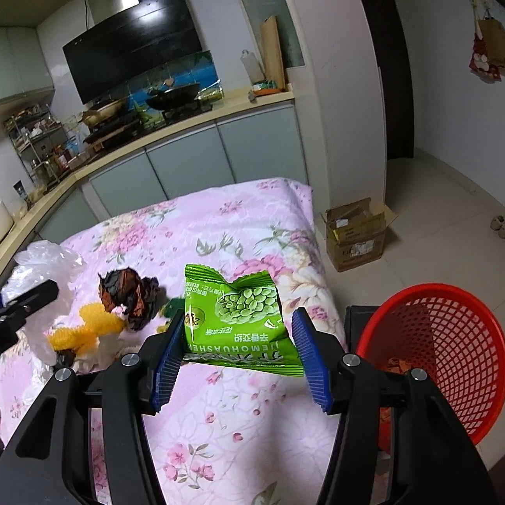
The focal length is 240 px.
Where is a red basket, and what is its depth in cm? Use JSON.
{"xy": [439, 327], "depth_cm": 23.4}
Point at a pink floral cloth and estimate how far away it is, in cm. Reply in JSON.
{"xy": [235, 437], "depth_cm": 15.9}
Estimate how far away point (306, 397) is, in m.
0.17
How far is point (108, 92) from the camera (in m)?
1.15
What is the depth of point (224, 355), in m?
0.09
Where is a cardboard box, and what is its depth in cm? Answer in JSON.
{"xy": [357, 226], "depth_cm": 93.2}
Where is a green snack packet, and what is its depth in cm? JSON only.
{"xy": [233, 322], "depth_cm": 9.6}
